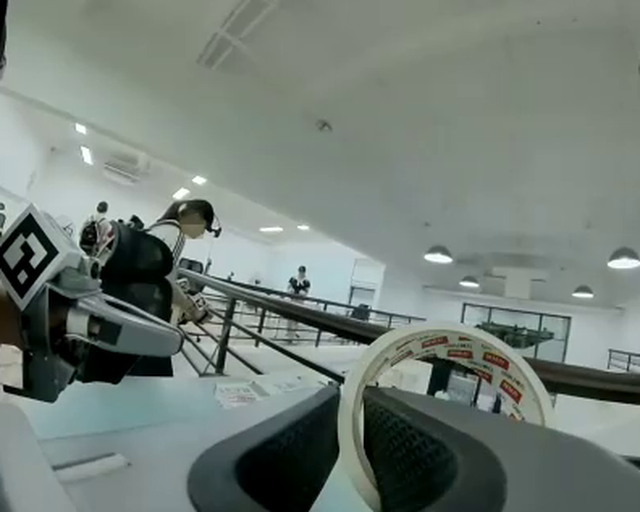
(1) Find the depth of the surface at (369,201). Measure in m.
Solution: Approx. 4.606 m.
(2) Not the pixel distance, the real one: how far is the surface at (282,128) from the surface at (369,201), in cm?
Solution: Approx. 211.7 cm.
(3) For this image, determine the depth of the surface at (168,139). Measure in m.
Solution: Approx. 2.793 m.
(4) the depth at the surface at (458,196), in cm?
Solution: Approx. 418.9 cm.
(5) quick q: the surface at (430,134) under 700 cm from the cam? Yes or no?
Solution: Yes.
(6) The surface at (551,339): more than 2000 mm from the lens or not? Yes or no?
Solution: Yes.
